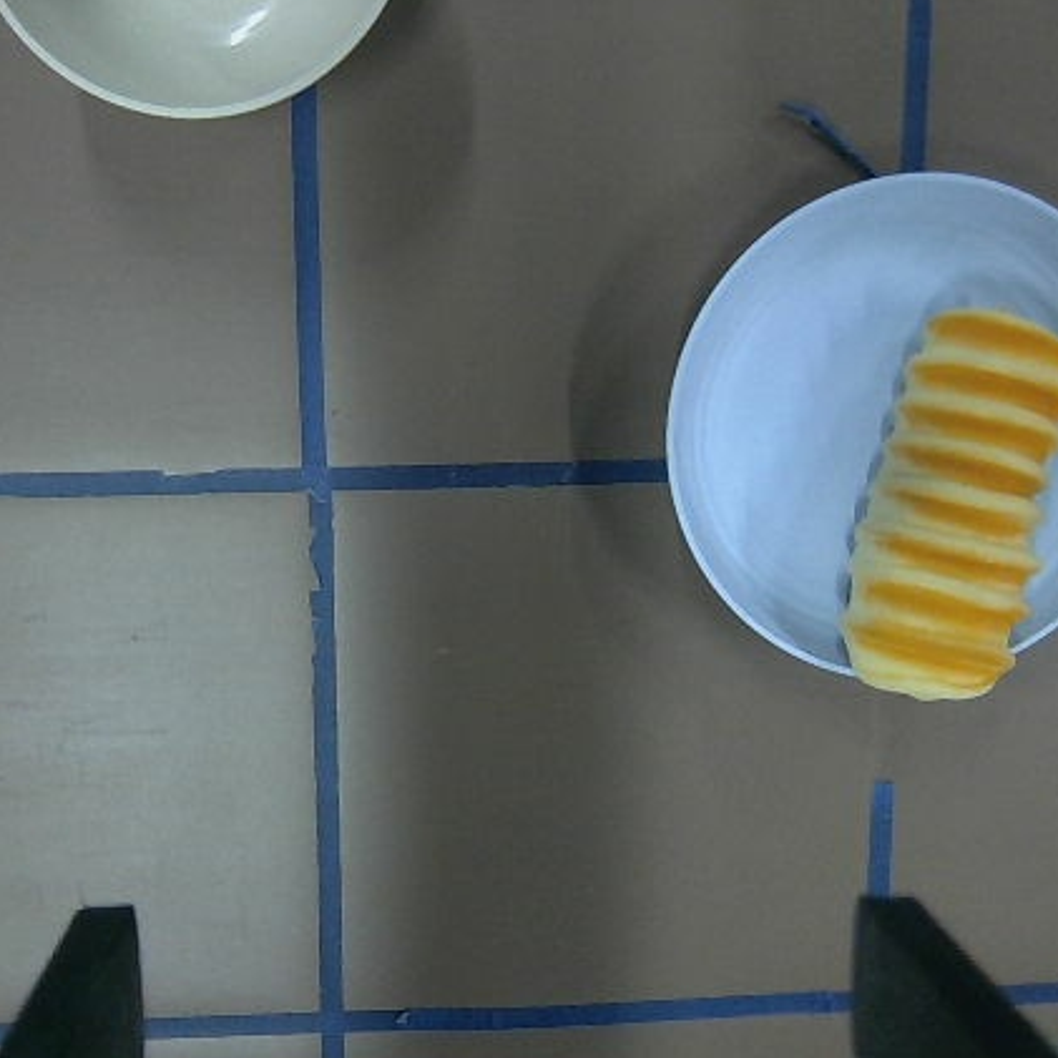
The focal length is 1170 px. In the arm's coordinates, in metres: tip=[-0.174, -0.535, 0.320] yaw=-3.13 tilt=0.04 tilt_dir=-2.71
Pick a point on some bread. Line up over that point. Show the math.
Bread: pixel (941, 564)
Where the gripper would land: (404, 571)
Error right in the image ≈ 0.200 m
Error up in the image ≈ 0.007 m
Image right, in the arm's axes = (cos(yaw), sin(yaw)) = (cos(-3.13), sin(-3.13)) = (-1.000, -0.012)
Image up, in the arm's axes = (-sin(yaw), cos(yaw)) = (0.012, -1.000)
Move = error right * image right + error up * image up = 0.200 * (-1.000, -0.012) + 0.007 * (0.012, -1.000) = (-0.200, -0.009) m
Target = tip + move = (-0.174, -0.535) + (-0.200, -0.009) = (-0.374, -0.544) m
Distance to move = sqrt((-0.200)^2 + (-0.009)^2) = 0.200 m
Lined up to begin with (within 0.02 m)? 0.200 >= 0.02, so no
